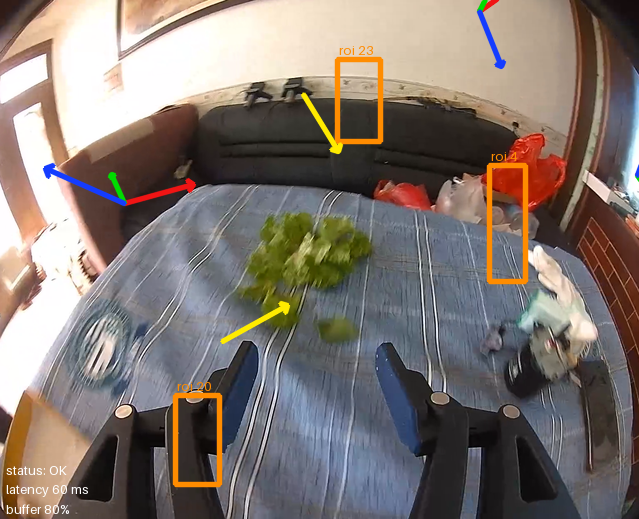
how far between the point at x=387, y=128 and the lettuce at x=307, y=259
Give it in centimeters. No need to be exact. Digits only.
102
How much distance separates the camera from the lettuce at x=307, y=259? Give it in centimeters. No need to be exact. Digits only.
29
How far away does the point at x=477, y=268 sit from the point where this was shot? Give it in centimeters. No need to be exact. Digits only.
31
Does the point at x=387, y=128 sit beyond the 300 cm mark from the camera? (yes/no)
no
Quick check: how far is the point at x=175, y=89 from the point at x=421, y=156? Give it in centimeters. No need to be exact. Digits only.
161
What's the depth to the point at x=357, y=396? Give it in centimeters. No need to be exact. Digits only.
19
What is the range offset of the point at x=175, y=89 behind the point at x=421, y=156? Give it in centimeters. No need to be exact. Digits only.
20
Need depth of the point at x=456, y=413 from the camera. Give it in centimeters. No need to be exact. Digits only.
6
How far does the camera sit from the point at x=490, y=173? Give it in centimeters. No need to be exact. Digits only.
79
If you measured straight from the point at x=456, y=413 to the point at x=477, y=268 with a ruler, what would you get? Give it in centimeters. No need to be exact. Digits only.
31
